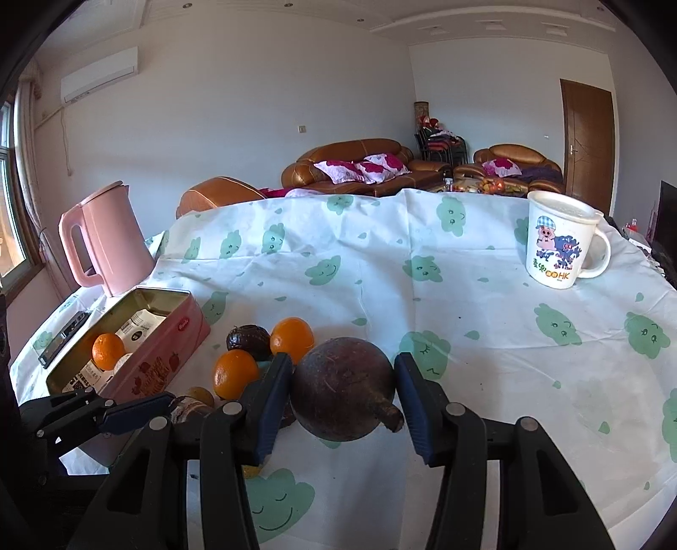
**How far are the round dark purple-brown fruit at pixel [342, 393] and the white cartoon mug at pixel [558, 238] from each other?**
around 0.27 meters

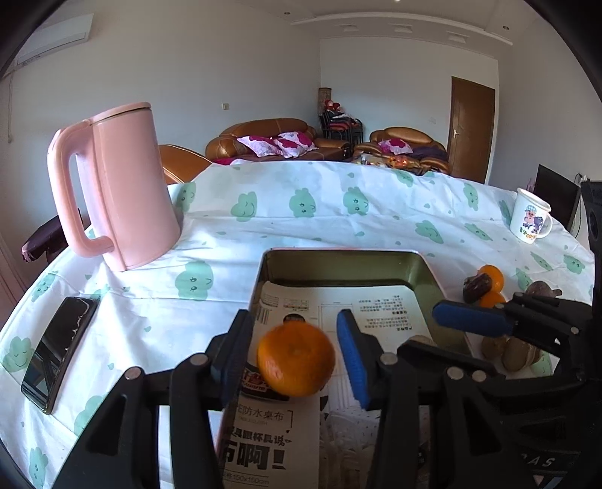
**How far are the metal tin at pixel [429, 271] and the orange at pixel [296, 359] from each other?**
around 0.14 meters

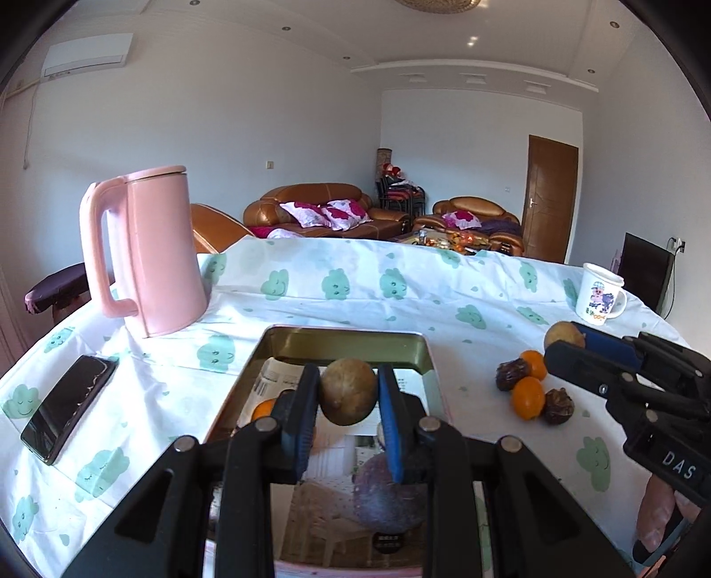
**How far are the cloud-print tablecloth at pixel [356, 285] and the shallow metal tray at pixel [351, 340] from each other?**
around 0.19 meters

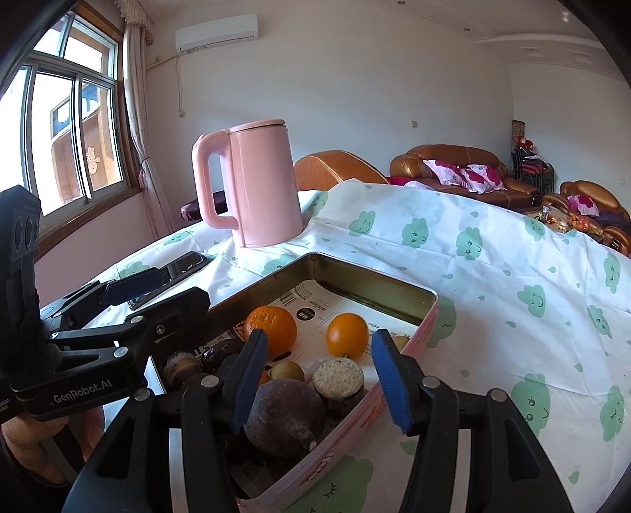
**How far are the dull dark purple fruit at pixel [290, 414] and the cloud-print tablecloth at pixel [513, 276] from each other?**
around 0.32 meters

